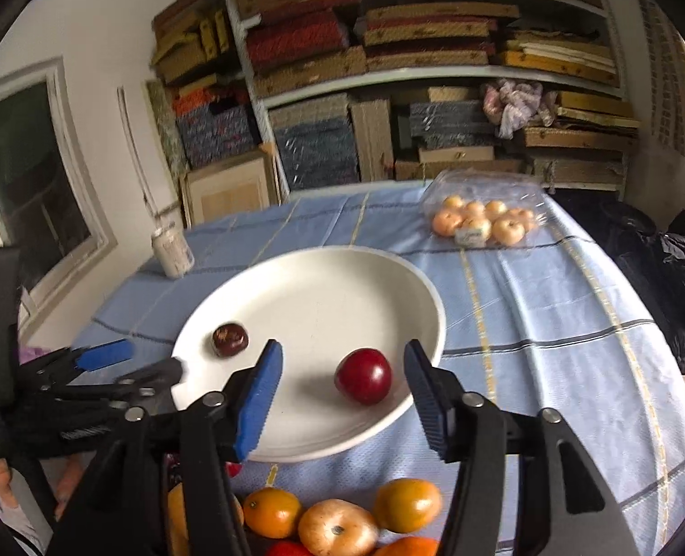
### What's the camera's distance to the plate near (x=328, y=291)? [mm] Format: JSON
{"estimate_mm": 319}

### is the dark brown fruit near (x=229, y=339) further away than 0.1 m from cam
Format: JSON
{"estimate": true}

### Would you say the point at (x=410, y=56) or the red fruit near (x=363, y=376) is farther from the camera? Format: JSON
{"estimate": "point at (x=410, y=56)"}

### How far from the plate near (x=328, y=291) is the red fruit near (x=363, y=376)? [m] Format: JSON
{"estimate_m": 0.15}

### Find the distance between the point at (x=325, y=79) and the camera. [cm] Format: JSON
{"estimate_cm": 100}

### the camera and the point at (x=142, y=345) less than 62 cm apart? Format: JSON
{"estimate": true}

